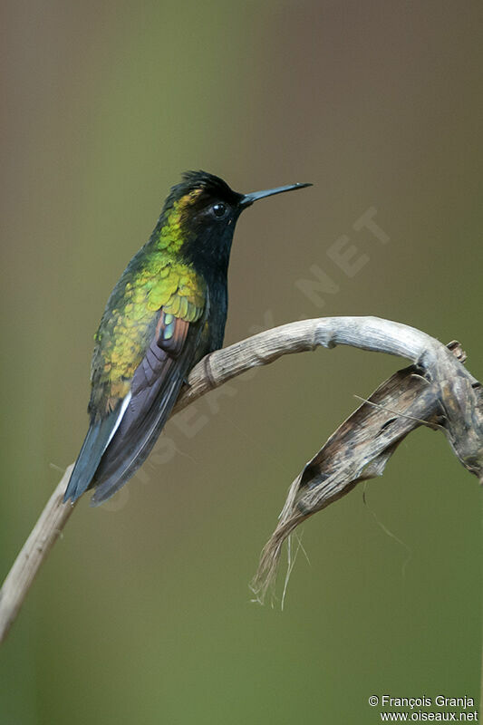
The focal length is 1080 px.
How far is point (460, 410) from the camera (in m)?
0.18
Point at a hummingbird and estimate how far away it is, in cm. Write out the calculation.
Location: (159, 329)
Endpoints: (74, 500), (221, 179)
Size in the image = sqrt((221 - 74)^2 + (500 - 179)^2) = 353 px
True size: about 6.8 cm
Depth = focal length * true size / size in the image = 1080 * 6.8 / 353 = 20.8 cm
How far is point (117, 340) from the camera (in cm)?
20.9
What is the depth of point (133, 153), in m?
0.24
